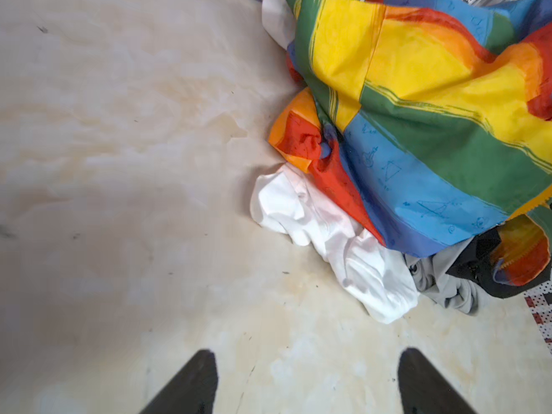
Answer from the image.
Depth reading at the rainbow-striped cloth at (422, 86), in cm?
Answer: 22.5 centimetres.
Let me know the depth of pixel (503, 285). Answer in cm.
Answer: 29.8 centimetres.
Does the camera see pixel (426, 202) at a greater distance than pixel (551, 373)? Write 1 for yes and 0 for no.
Answer: 0
Which is farther out, pixel (438, 354) or pixel (456, 192)?
Answer: Pixel (438, 354).
